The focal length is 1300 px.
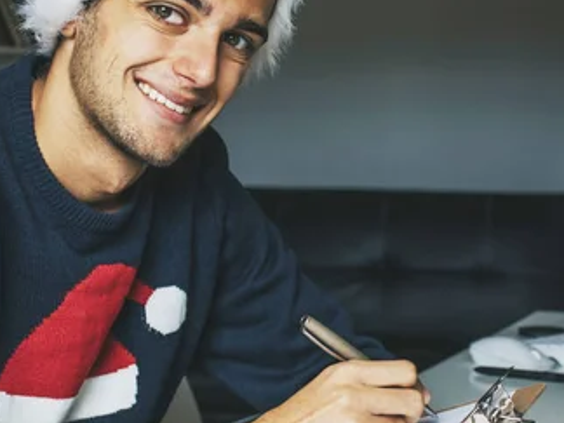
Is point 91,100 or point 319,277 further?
point 319,277

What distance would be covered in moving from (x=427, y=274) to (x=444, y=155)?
576mm

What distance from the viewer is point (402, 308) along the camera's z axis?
3.57 meters

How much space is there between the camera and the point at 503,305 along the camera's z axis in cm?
360

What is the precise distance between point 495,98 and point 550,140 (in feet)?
0.74

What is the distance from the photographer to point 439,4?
424 centimetres

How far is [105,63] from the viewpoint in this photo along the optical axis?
129 cm

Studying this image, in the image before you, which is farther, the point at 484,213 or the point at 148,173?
the point at 484,213

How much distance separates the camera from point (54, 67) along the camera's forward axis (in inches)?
54.0

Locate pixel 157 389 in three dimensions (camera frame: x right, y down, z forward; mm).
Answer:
(-137, 195, 1439)

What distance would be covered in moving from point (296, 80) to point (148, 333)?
122 inches

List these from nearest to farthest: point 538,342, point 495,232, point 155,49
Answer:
1. point 155,49
2. point 538,342
3. point 495,232

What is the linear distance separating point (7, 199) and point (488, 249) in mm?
2679

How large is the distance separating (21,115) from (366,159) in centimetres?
314

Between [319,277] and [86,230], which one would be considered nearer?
[86,230]

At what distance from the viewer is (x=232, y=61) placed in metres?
1.35

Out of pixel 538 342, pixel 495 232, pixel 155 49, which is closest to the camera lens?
pixel 155 49

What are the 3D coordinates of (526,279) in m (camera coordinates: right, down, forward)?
(0.70, 0.20, 3.72)

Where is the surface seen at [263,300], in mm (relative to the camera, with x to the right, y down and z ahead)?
(-22, 110, 1610)

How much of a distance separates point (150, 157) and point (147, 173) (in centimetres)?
13

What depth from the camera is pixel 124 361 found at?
55.3 inches

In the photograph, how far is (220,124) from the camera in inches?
179

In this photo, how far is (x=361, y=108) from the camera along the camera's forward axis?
14.3ft
